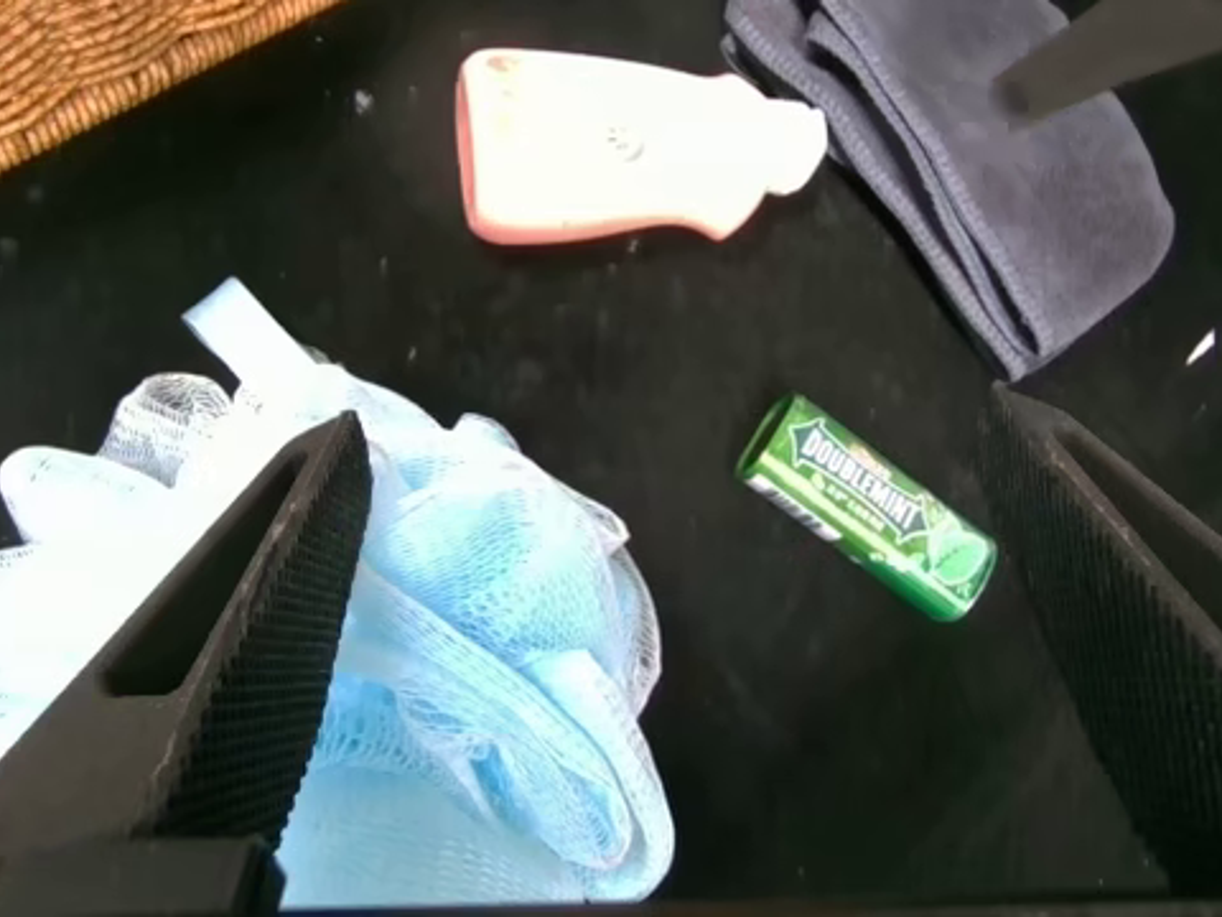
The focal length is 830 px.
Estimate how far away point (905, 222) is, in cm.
27.4
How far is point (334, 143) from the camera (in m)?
0.24
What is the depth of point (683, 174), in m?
0.24
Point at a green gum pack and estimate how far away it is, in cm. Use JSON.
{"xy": [810, 467], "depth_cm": 24.0}
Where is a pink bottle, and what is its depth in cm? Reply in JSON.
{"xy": [612, 149], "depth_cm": 23.1}
